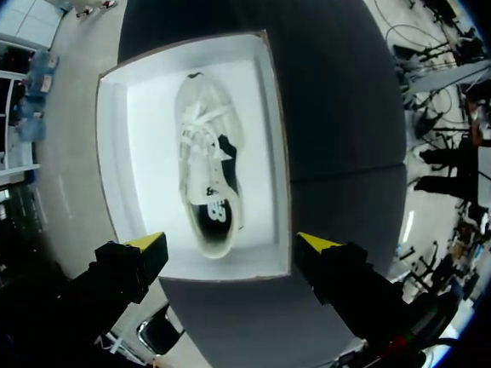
Can you estimate how wide the sneaker at [210, 134] actually is?
Answer: 0.08 meters
What distance is the sneaker at [210, 134] from the camera at?
Answer: 0.24 meters
How far is the white shoebox from where the picture was taken?
Answer: 0.33 meters
